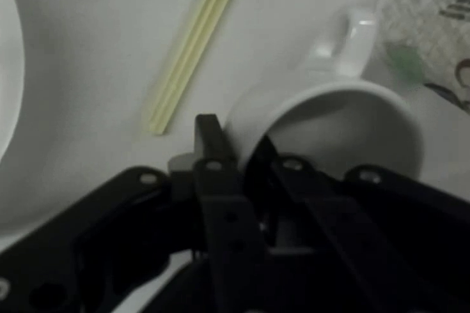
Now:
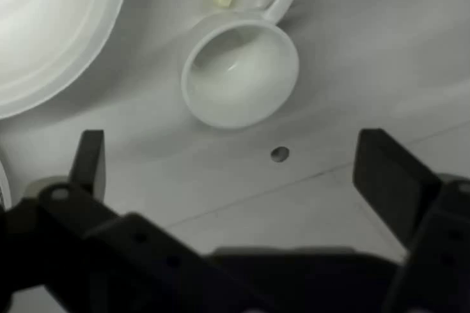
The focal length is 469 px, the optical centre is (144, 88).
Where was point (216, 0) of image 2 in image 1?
[147, 125]
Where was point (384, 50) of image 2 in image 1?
hidden
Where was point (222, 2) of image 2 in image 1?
[154, 129]
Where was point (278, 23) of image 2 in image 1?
hidden
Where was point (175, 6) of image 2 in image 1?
[97, 126]
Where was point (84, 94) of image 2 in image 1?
out of view
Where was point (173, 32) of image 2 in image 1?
[92, 156]
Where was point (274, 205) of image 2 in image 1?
out of view
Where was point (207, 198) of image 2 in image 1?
out of view
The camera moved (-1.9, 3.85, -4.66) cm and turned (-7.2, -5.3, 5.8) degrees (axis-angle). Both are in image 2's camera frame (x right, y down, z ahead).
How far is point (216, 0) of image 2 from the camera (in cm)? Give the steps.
In image 1: (147, 125)
Lens distortion: small
Corrected for the turn = (147, 125) rotated by (7.2, 5.3, -5.8) degrees = (191, 63)
Parallax in y = 63 − 0 = 63 px
Pixels from centre = 63 − 88 = -25 px
Depth = (focal length × move down − pixels from centre × move ahead) / parallax = (469 × 3.85 − (-25) × (-4.66)) / 63 = (1805.65 − 116.5) / 63 = 1689.15 / 63 = 26.8 cm
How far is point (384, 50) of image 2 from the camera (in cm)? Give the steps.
In image 1: hidden, so can't triangulate
Depth by eye ≈ 30.5 cm
